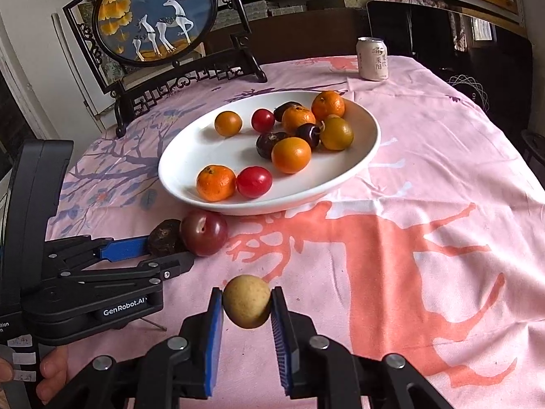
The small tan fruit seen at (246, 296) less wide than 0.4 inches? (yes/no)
No.
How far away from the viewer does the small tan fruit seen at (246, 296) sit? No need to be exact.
The depth is 4 inches.
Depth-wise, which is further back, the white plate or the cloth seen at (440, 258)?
The white plate is deeper.
